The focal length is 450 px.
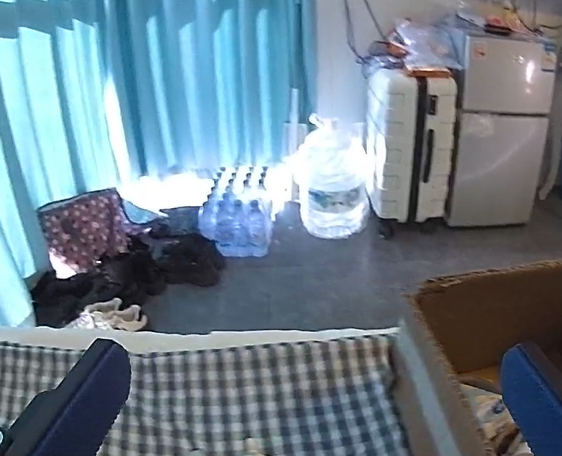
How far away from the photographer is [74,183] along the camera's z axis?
1.737 meters

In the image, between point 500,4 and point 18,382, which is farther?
point 500,4

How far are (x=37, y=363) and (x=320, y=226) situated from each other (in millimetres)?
1406

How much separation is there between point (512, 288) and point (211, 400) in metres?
0.310

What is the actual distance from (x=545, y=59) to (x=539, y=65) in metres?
0.038

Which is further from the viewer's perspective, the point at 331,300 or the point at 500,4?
the point at 500,4

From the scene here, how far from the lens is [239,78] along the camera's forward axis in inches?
76.24

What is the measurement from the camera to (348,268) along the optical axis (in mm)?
1623

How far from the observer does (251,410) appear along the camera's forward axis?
1.396ft

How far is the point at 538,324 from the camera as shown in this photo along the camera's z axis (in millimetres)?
399

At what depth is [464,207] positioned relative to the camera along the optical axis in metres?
1.736

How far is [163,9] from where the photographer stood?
178.4cm

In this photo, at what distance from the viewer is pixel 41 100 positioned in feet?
4.696

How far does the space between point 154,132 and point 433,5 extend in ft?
4.581

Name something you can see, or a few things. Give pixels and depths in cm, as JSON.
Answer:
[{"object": "checked cloth", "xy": [347, 418], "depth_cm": 41.7}]

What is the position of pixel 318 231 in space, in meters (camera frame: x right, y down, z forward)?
(0.147, 0.014, 1.802)

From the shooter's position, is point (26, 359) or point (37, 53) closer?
point (26, 359)

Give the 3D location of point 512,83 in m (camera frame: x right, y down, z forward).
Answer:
(0.855, -0.539, 1.465)
